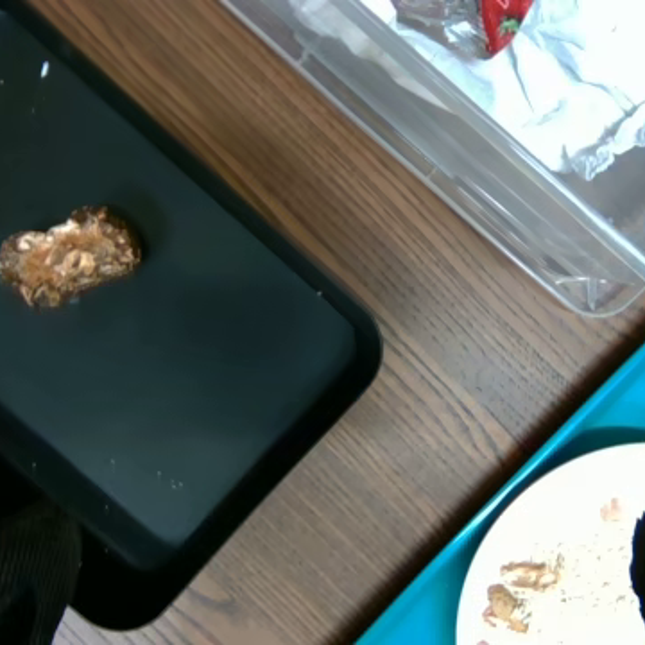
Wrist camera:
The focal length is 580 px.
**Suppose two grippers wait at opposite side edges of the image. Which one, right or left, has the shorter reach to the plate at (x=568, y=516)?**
right

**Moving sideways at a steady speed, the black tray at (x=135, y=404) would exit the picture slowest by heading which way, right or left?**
right

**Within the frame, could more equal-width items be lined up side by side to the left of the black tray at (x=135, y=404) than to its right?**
no

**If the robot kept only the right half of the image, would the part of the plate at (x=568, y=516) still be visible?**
yes

